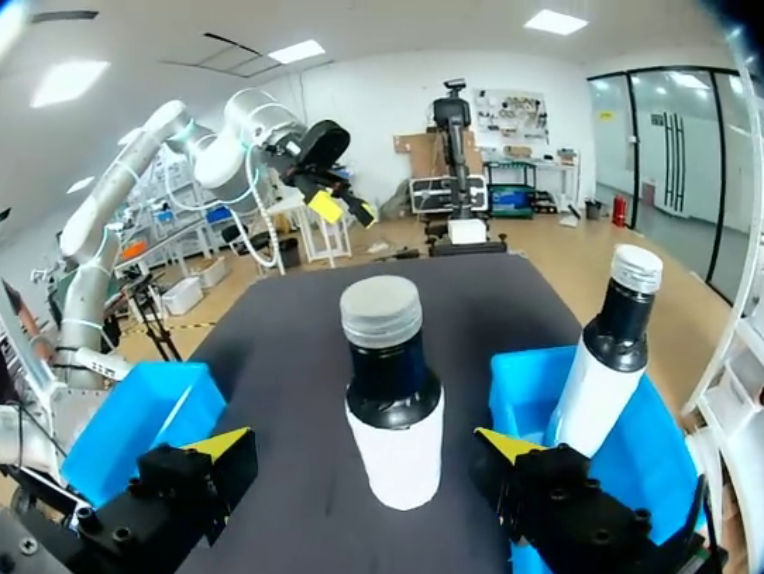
Judged by actual dimensions rather than image size, the smaller of the bottle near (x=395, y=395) and the grey cap near (x=379, y=306) is the grey cap.
The way the bottle must go, vertically in the frame, to land at the grey cap near (x=379, y=306) is up.
